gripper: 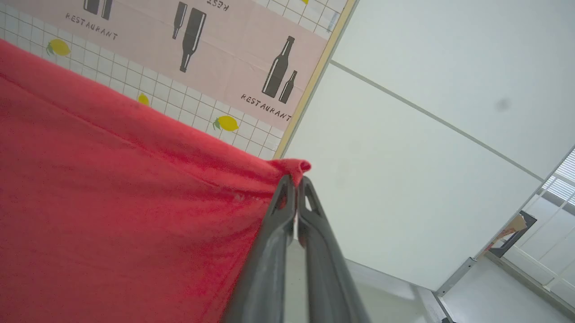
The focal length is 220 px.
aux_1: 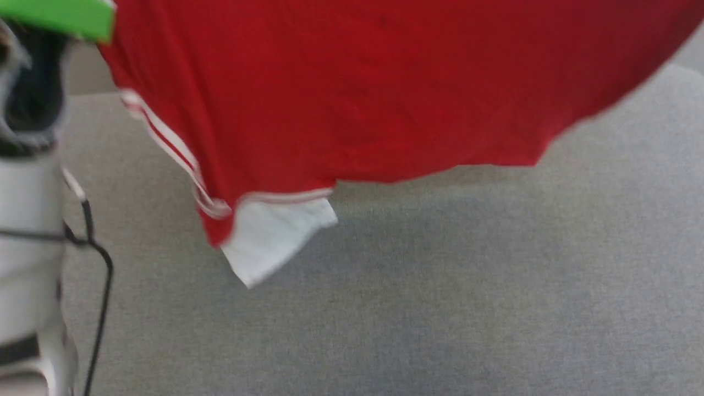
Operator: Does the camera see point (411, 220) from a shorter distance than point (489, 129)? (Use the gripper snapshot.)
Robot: no
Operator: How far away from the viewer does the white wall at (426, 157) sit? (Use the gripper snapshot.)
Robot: 94.3 centimeters
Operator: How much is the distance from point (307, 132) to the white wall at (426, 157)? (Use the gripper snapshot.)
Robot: 52.1 centimeters
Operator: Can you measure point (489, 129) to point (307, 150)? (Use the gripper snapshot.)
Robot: 75.2 centimeters
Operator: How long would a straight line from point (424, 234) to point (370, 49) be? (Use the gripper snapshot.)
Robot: 89.2 centimeters
